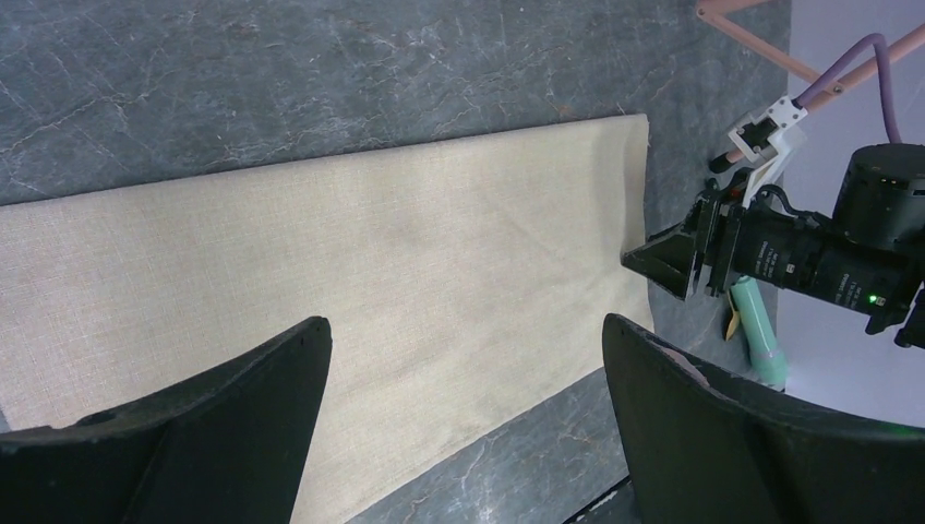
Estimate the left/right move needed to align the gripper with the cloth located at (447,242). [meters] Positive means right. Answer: -0.014
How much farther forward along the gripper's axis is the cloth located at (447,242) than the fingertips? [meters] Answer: 0.157
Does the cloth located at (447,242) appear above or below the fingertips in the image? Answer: above
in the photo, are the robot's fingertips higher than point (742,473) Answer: yes
